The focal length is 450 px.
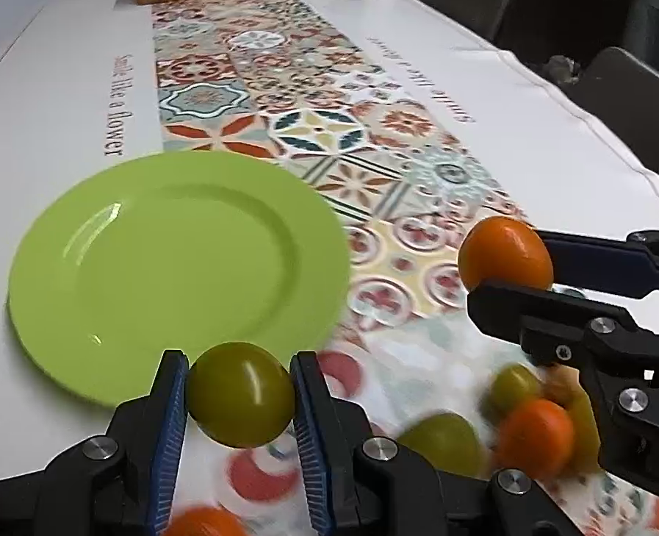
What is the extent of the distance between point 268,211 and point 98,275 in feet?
0.412

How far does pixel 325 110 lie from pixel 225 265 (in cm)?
24.1

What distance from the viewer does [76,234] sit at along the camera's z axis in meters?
0.275

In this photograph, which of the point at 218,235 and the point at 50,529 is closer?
the point at 50,529

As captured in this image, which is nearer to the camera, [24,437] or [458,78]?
[24,437]

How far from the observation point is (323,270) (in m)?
0.276

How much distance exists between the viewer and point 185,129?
403 millimetres

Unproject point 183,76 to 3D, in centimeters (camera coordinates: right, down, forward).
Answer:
(-17.0, -23.3, 48.9)

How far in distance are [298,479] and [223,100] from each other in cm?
38.7

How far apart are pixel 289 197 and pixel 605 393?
0.259 metres

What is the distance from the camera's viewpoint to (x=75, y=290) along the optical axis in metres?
0.250

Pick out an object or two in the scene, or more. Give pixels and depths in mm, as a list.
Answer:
- green plate (170, 265): 279 mm
- small green fruit (241, 396): 101 mm

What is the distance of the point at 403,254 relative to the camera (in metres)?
0.319

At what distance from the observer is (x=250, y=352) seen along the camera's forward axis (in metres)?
0.109

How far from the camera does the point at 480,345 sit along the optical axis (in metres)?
0.273

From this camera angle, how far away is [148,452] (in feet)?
0.253

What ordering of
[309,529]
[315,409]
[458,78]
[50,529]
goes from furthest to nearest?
[458,78]
[309,529]
[315,409]
[50,529]

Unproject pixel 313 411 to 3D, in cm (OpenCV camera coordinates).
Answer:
(-0.3, 3.2, 9.7)
